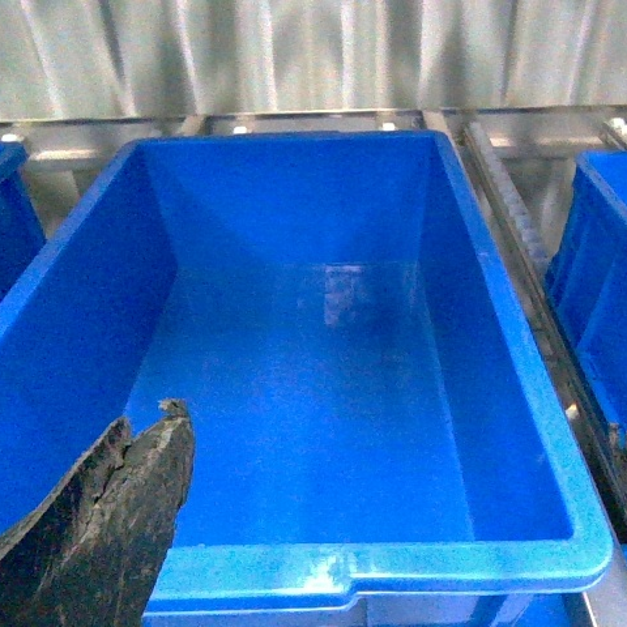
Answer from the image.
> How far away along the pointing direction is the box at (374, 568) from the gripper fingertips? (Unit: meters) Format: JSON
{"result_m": 0.058}
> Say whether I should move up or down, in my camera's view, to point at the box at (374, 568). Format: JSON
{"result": "down"}
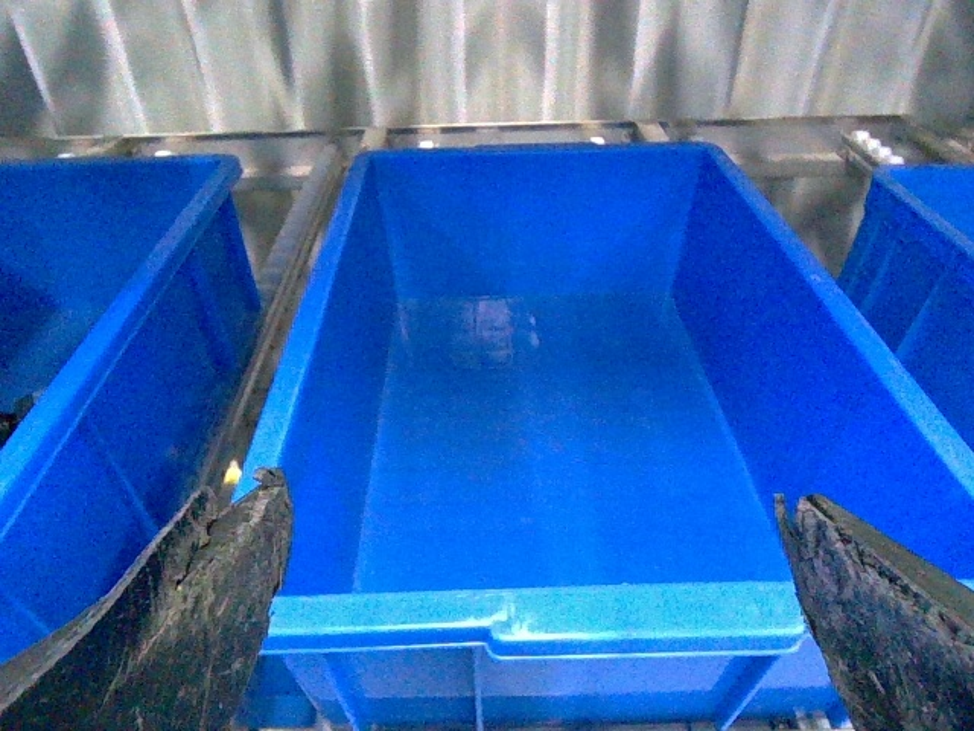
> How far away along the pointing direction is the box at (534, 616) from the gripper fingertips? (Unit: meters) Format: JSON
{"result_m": 0.073}
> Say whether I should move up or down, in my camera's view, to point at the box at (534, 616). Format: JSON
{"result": "down"}
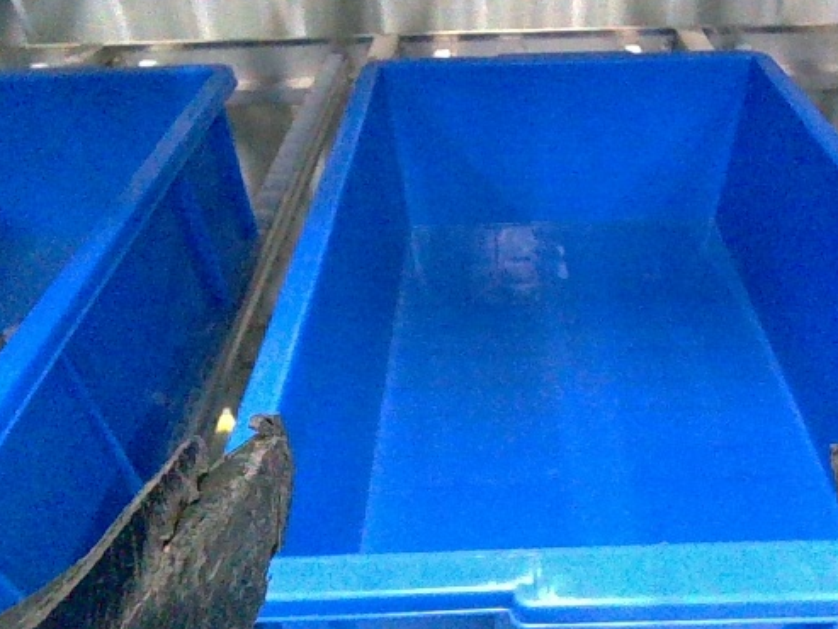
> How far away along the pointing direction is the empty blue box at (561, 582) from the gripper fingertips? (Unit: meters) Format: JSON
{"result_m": 0.072}
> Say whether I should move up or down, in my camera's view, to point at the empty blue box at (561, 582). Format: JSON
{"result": "down"}
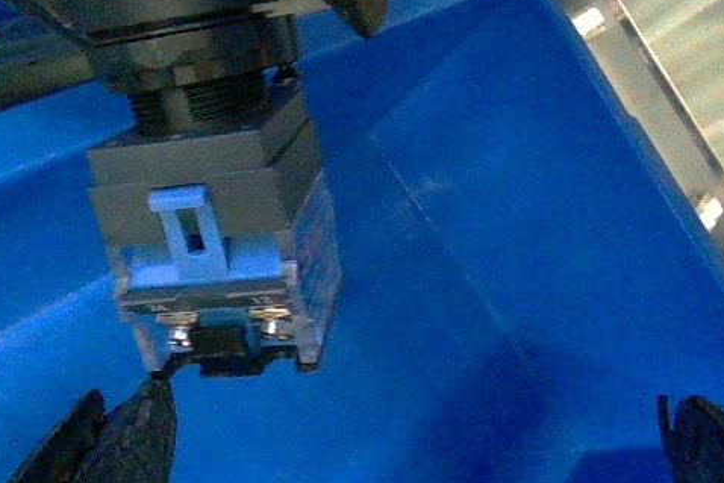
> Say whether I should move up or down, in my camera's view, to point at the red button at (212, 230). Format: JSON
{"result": "up"}
